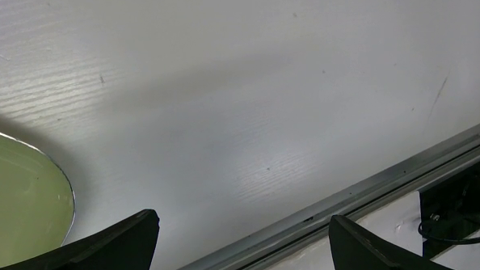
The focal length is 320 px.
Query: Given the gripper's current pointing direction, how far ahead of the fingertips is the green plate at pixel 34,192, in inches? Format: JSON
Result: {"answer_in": 2.6}
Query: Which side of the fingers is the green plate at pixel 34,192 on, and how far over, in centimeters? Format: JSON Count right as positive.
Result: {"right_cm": -16.5}
